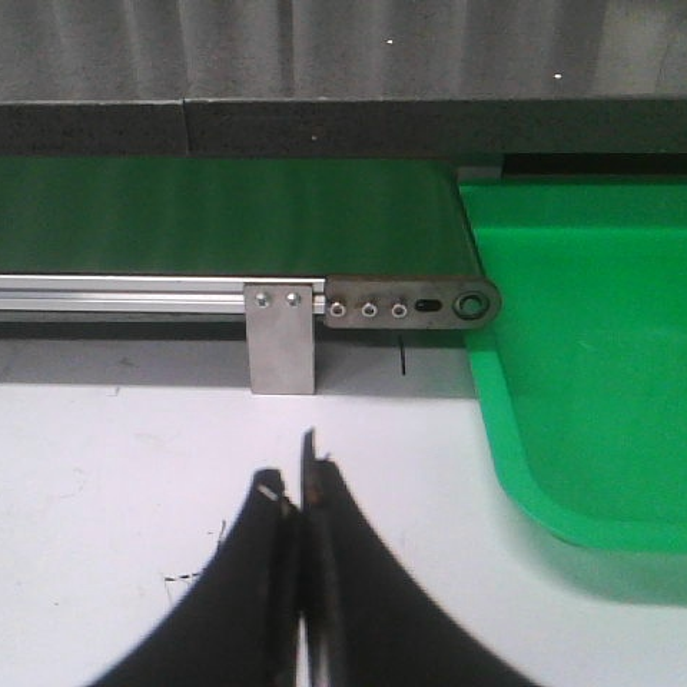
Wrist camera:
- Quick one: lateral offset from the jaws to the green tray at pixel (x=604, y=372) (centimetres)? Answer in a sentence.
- Laterally, the green tray at pixel (x=604, y=372) lies away from the gripper tips by 16.4 cm to the right.
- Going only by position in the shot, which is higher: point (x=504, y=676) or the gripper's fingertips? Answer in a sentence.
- The gripper's fingertips are higher in the shot.
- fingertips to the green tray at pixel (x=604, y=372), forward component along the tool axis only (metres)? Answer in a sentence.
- Looking down the gripper's axis, the fingertips are behind the green tray at pixel (x=604, y=372) by 0.246 m.
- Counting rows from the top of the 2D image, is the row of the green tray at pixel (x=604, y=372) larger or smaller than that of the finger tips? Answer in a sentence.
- The row number is smaller for the green tray at pixel (x=604, y=372).
